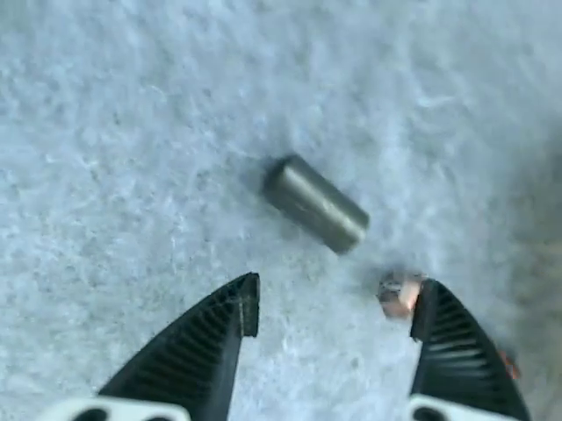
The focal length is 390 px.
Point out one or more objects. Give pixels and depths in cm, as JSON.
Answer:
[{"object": "dark sleeve", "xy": [316, 204], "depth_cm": 12.7}]

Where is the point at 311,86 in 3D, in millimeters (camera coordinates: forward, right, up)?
(130, 7, 41)

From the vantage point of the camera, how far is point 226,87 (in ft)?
0.425

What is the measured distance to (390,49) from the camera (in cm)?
12.8

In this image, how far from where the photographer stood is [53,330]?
0.508 ft

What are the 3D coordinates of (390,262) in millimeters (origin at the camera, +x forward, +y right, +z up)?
(151, 38, -20)

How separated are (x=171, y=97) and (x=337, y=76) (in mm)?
55

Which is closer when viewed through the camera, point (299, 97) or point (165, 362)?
point (165, 362)

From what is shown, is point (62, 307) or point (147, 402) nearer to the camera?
point (147, 402)

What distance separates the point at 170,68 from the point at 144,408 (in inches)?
3.90

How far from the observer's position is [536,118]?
0.447 feet

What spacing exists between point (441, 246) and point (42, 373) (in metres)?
0.167

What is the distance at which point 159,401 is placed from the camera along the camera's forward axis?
78 millimetres

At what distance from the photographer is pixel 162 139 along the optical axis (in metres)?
0.134

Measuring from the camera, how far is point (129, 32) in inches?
4.87

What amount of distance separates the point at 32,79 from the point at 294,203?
93 mm

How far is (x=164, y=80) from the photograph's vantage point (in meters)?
0.128

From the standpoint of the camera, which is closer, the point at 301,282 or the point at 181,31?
the point at 181,31
